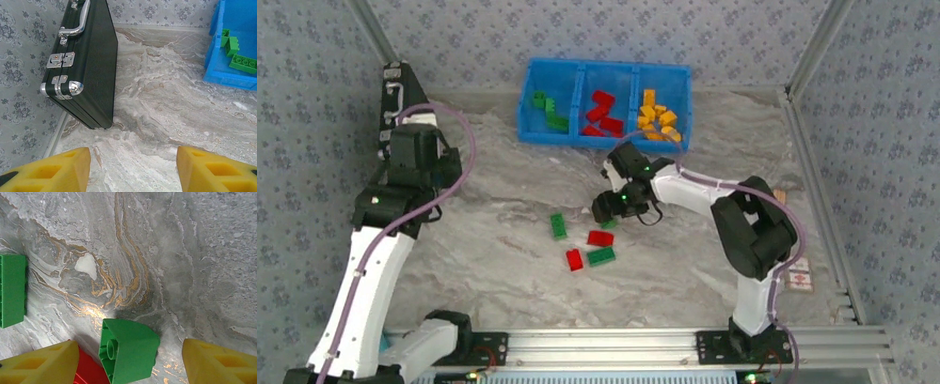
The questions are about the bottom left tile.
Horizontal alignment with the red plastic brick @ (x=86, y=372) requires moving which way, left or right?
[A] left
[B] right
[A]
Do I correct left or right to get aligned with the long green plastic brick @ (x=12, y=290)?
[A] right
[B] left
[B]
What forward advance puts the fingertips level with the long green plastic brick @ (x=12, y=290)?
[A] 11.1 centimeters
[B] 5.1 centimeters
[B]
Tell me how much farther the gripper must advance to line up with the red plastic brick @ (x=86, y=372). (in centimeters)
1.0 centimeters
